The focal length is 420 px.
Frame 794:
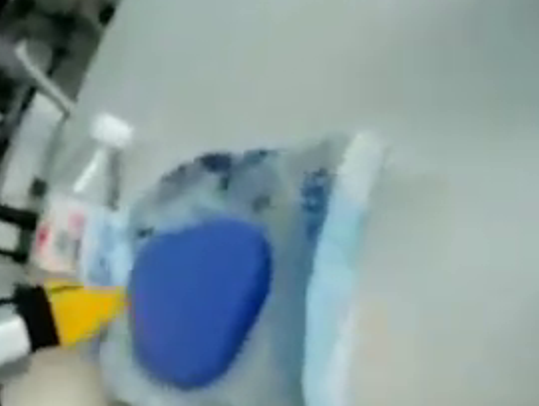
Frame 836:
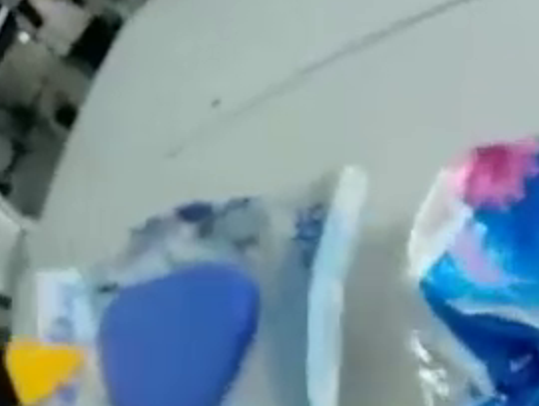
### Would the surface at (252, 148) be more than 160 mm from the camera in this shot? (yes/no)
yes

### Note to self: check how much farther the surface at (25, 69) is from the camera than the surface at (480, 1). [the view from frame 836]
3570 mm

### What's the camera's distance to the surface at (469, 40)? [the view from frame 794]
127 mm

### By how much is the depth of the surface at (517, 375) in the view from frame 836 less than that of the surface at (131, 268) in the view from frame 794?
142 mm

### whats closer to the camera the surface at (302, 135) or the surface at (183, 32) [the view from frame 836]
the surface at (302, 135)

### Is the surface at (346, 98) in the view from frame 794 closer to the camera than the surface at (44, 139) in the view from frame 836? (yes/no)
yes

